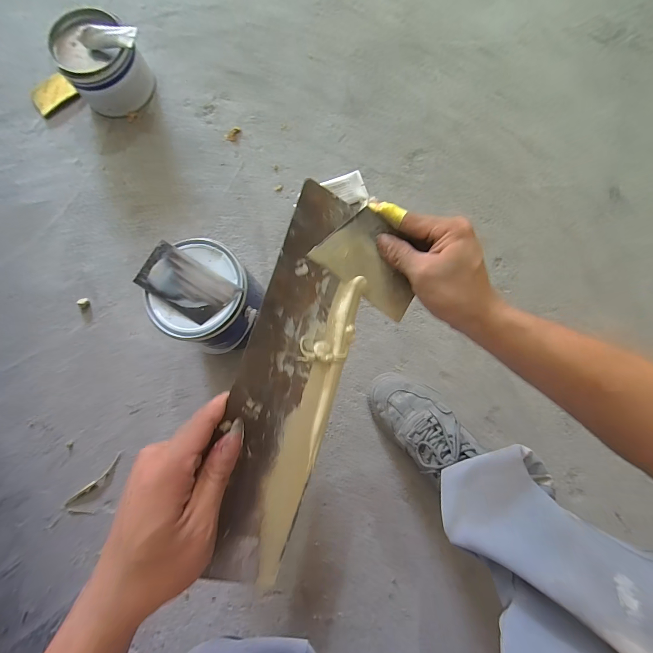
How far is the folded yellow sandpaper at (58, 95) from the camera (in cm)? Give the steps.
Edges: (35, 108), (70, 83)
Physical size ~ 9.6 cm
Apparent size = sqrt((70 - 35)**2 + (108 - 83)**2) = 43 px
Focal length ~ 330 px
Distance = focal length * physical size / apparent size = 330 * 9.6 / 43 = 73.7 cm
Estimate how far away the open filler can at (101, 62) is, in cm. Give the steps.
Edges: (80, 7), (124, 117)
Physical size ~ 24.2 cm
Apparent size = sqrt((124 - 80)**2 + (117 - 7)**2) = 118 px
Distance = focal length * physical size / apparent size = 330 * 24.2 / 118 = 67.7 cm
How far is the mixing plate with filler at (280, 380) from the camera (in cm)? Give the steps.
Edges: (345, 204), (221, 580)
Physical size ~ 33.3 cm
Apparent size = sqrt((345 - 221)**2 + (580 - 204)**2) = 396 px
Distance = focal length * physical size / apparent size = 330 * 33.3 / 396 = 27.7 cm
